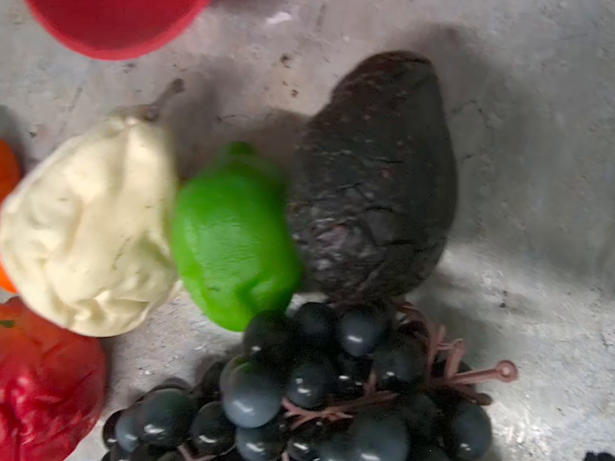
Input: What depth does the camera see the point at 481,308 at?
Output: 0.166m
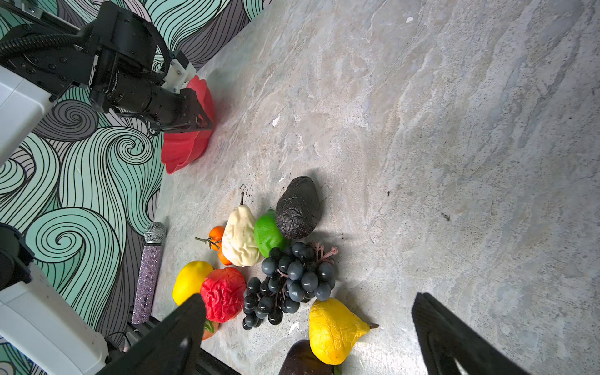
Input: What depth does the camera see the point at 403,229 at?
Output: 0.225m
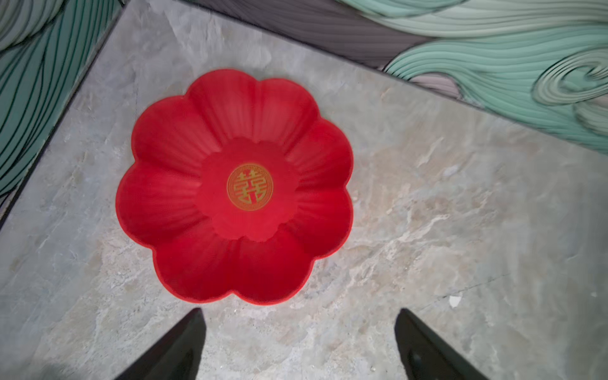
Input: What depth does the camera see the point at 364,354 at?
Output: 0.263m
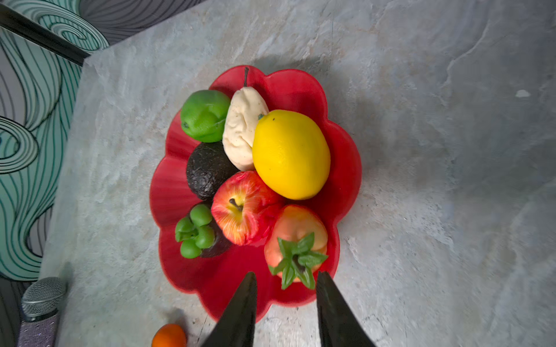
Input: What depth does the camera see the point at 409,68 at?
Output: 0.206m
